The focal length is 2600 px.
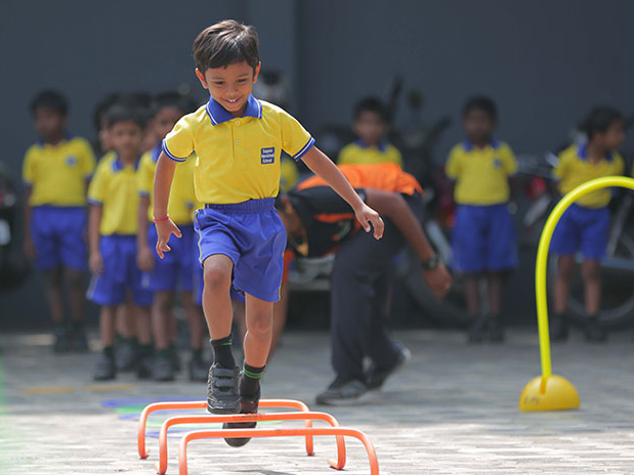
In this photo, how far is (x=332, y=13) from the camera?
73.6 feet

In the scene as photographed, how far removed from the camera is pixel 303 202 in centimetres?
1218

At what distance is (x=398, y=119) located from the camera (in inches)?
873

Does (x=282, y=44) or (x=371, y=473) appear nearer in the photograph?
(x=371, y=473)

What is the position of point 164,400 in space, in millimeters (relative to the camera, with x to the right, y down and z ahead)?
(-761, 815, 12989)

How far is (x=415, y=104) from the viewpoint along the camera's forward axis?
21559mm

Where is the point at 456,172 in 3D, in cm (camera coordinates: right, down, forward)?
(106, -50, 1981)

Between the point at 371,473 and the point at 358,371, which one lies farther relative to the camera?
the point at 358,371

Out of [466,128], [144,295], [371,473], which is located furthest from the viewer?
[466,128]

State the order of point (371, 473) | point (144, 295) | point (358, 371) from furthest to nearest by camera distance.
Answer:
point (144, 295), point (358, 371), point (371, 473)

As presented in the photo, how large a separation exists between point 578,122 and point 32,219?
201 inches

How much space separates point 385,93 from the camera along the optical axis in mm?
22232

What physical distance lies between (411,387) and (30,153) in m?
5.80

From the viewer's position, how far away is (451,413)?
12042 millimetres

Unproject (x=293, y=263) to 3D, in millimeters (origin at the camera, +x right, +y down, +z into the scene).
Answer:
(-165, 183, 18204)

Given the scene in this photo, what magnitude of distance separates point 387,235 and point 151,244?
99.2 inches

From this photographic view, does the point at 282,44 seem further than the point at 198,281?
Yes

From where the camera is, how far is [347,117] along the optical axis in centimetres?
2239

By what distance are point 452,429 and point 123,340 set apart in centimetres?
614

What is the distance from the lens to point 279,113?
8.80m

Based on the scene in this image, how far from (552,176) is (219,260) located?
39.4 ft

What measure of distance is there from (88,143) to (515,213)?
149 inches

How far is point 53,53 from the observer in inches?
891
